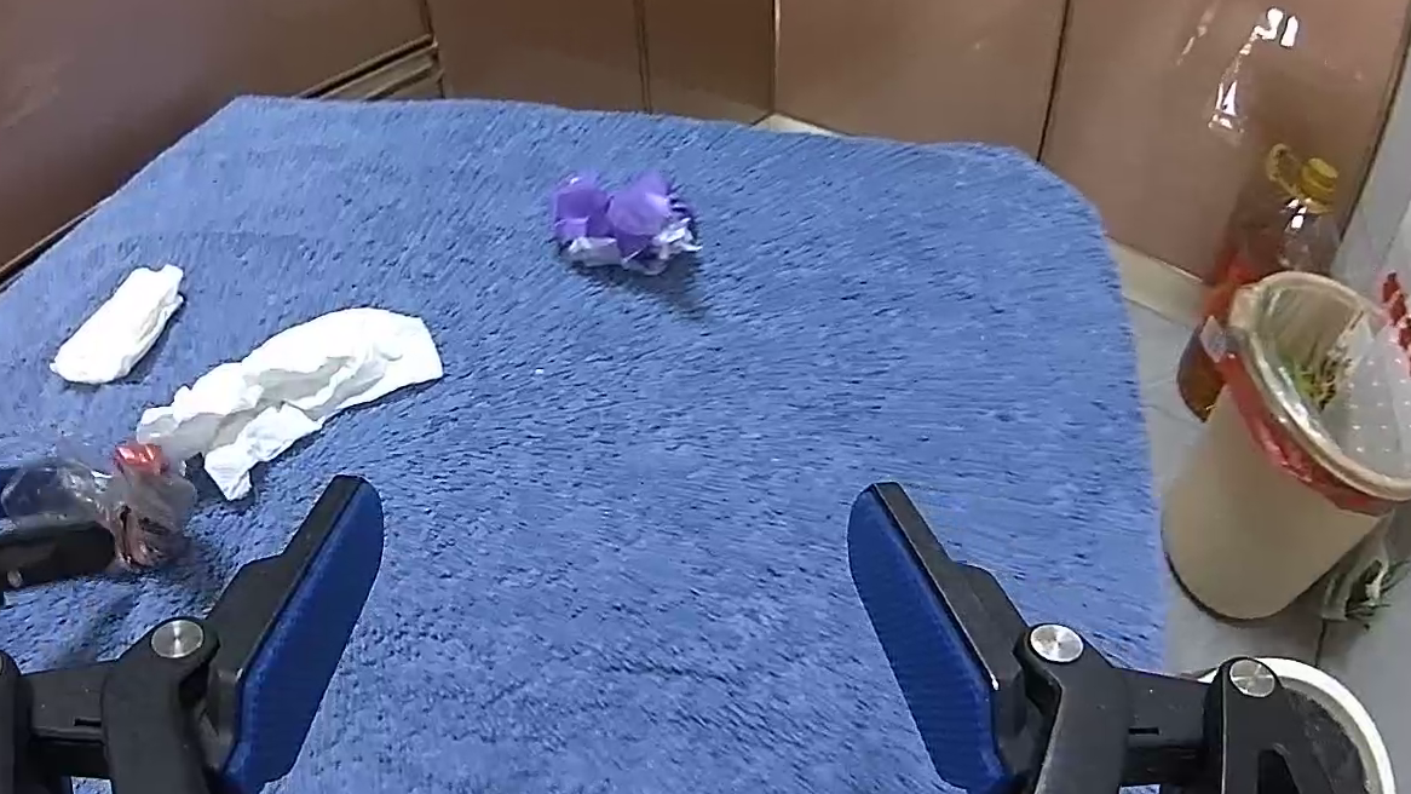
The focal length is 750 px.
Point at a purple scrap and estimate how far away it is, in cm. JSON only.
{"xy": [635, 229], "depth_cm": 27.9}
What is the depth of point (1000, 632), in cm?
7.2
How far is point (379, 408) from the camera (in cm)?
25.9
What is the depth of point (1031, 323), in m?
0.255
